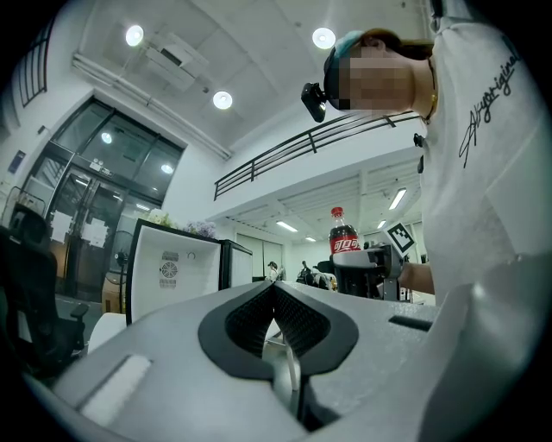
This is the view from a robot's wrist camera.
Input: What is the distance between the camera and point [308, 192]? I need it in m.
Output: Close to 2.78 meters.
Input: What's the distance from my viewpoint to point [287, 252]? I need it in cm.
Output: The camera is 630 centimeters from point [287, 252].
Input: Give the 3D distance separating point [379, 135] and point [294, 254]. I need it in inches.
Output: approx 223 inches
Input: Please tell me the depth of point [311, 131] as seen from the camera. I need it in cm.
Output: Somewhere near 238 centimeters.
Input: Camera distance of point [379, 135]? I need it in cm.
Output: 155 centimeters from the camera.
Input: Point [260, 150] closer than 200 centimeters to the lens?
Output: No
